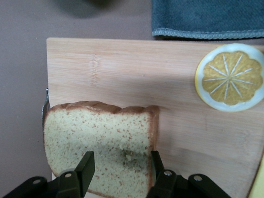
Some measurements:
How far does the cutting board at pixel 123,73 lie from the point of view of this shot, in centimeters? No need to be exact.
17 cm

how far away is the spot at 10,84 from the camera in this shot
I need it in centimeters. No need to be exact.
24 cm

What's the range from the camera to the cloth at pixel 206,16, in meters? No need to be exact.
0.14 m

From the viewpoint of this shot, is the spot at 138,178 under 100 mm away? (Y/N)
N

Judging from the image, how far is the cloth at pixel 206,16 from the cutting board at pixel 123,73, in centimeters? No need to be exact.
9 cm

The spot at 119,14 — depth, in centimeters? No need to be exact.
17 cm

